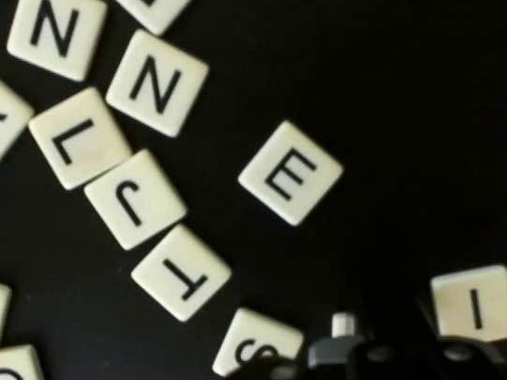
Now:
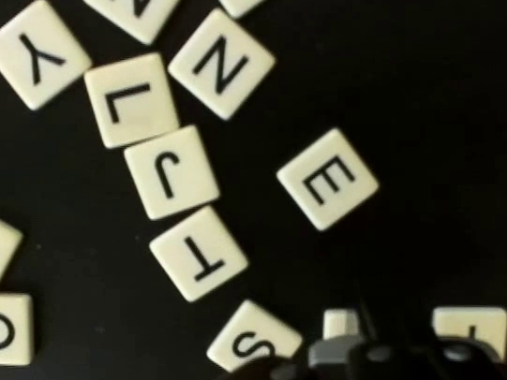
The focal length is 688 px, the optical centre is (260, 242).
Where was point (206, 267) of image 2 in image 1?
[190, 285]
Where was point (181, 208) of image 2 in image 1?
[152, 232]
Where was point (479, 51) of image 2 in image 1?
[414, 9]
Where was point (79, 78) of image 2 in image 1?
[24, 128]
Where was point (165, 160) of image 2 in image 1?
[125, 189]
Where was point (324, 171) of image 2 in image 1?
[284, 166]
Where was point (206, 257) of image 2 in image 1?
[188, 276]
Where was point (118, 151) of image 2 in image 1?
[78, 190]
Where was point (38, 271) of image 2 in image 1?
[34, 321]
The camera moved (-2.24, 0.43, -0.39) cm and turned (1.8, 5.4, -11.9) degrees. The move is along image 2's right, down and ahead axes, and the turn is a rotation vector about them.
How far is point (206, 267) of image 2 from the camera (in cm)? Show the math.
Same point in image 1: (190, 285)
Lens distortion: small
With the camera's turn undone = (190, 285) rotated by (-1.8, -5.4, 11.9) degrees = (114, 285)
Disparity in x = 114 − 206 = -92 px
Pixels from centre = 114 − 260 = -146 px
Depth = (focal length × move right − pixels from centre × move ahead) ÷ disparity = (688 × (-2.24) − (-146) × (-0.39)) ÷ (-92) = (-1541.12 − 56.94) ÷ (-92) = -1598.06 ÷ (-92) = 17.4 cm
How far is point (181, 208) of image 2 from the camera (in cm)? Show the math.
Same point in image 1: (152, 232)
Lens distortion: small
With the camera's turn undone = (152, 232) rotated by (-1.8, -5.4, 11.9) degrees = (87, 224)
Disparity in x = 87 − 181 = -94 px
Pixels from centre = 87 − 260 = -173 px
Depth = (focal length × move right − pixels from centre × move ahead) ÷ disparity = (688 × (-2.24) − (-173) × (-0.39)) ÷ (-94) = (-1541.12 − 67.47) ÷ (-94) = -1608.59 ÷ (-94) = 17.1 cm
